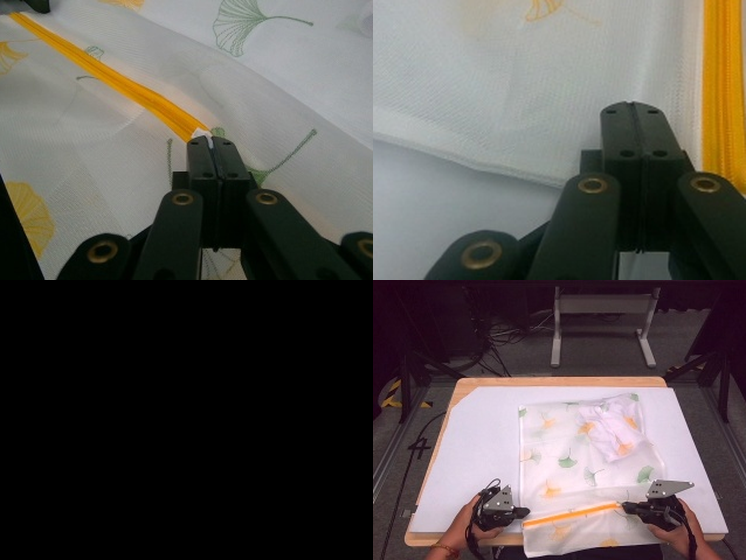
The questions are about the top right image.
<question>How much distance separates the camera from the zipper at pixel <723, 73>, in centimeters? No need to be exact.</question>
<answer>10 cm</answer>
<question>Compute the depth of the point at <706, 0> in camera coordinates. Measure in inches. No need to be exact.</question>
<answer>5 in</answer>
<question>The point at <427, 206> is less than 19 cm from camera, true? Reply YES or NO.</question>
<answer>YES</answer>
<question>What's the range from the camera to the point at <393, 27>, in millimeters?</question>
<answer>124 mm</answer>
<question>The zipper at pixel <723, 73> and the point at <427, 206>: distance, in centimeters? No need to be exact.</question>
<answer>10 cm</answer>
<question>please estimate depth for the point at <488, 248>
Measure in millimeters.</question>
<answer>59 mm</answer>
